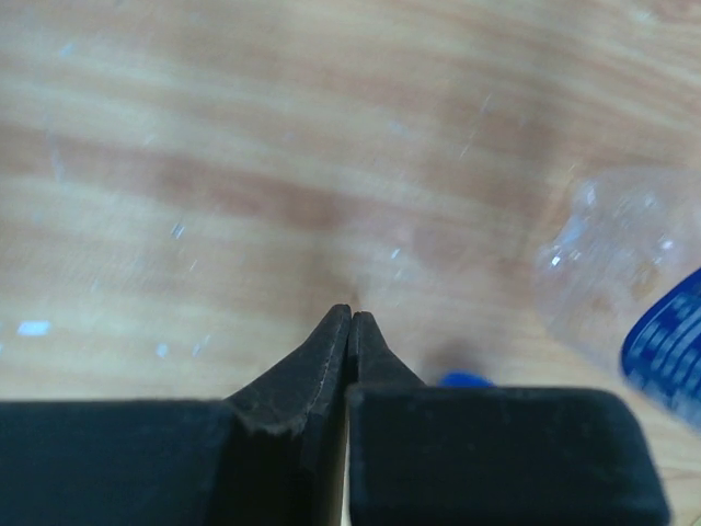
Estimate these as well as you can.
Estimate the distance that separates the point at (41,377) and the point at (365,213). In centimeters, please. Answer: 11.6 centimeters.
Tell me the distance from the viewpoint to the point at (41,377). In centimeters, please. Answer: 15.3 centimeters.
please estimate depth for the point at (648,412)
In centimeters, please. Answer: 18.6 centimeters.
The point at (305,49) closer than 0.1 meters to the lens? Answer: No.
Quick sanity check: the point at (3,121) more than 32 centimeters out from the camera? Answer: No.
